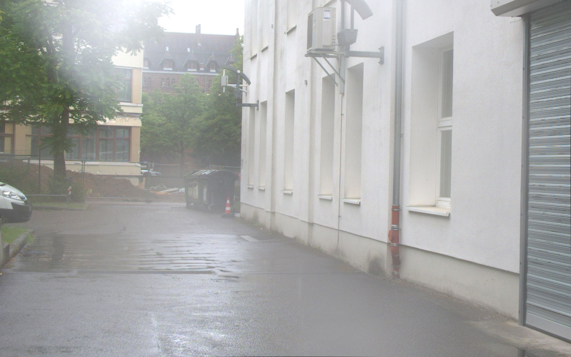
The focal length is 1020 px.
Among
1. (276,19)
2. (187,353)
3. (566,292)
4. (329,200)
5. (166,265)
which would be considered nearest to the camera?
(187,353)

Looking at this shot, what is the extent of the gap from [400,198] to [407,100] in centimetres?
143

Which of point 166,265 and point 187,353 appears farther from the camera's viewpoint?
point 166,265

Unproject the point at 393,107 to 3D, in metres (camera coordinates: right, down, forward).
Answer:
(1.64, -1.00, 15.14)

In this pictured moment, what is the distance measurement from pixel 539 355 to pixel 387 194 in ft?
20.9

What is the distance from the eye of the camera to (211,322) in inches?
414

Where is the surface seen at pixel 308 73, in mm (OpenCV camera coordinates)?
(529, -2168, 21892)

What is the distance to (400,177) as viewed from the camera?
14953 millimetres

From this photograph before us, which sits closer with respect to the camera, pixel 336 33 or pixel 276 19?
pixel 336 33

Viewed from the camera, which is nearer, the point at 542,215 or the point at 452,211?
the point at 542,215

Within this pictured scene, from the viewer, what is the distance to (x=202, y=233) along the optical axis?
942 inches

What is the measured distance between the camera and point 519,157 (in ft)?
35.3

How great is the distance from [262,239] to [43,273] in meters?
7.89

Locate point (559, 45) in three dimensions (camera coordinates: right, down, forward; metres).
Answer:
(2.71, -1.26, 10.02)

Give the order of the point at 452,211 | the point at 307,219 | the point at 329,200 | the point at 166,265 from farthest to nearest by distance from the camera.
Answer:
1. the point at 307,219
2. the point at 329,200
3. the point at 166,265
4. the point at 452,211

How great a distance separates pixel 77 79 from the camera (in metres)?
38.9

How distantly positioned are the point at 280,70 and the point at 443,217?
480 inches

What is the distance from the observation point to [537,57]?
1034cm

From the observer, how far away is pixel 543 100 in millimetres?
10294

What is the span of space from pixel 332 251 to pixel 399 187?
4.36 m

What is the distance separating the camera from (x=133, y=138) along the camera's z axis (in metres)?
72.9

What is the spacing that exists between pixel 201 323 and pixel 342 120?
9.51 m

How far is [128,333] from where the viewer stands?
9.69 metres
